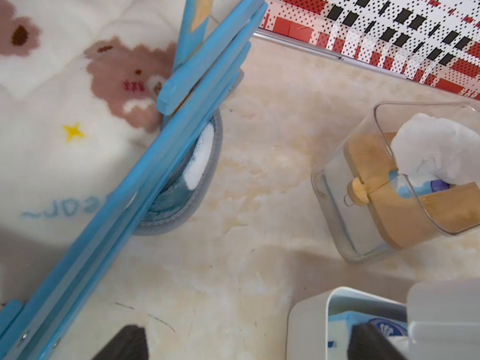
How far does the arm still need to advance before the fingertips are even with the crib?
11 mm.

How far across, left or right, is the crib from the jaws?
Options: left 86 mm | right 86 mm
left 86 mm

